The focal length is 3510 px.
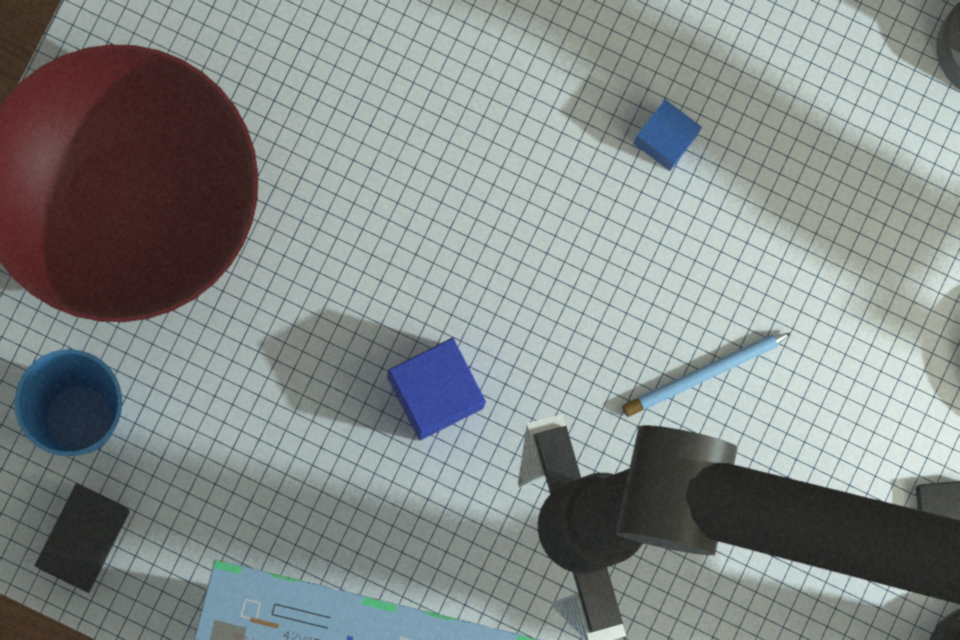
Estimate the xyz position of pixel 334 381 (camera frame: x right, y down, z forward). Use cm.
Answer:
(-10.3, 4.3, 247.9)

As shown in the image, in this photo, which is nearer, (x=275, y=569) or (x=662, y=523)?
(x=662, y=523)

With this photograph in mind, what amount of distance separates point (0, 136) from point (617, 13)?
0.450m

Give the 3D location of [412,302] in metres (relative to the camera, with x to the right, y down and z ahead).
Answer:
(-0.048, -0.012, 2.488)

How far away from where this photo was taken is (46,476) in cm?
246.1

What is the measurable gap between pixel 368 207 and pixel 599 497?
1.435 feet

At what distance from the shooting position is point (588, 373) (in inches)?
97.91

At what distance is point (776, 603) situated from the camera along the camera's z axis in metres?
2.471

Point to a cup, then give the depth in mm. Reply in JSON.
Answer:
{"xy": [68, 402], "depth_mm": 2465}

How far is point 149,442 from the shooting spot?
2.468m

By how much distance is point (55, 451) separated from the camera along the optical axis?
2358mm

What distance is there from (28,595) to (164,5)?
431 mm

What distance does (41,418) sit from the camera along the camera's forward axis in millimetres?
2441

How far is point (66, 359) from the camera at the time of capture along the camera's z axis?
2.384 meters

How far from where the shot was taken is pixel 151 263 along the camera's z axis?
2477 mm

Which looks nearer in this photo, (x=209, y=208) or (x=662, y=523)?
(x=662, y=523)

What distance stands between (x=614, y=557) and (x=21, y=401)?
0.446 meters

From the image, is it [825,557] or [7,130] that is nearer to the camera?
[825,557]
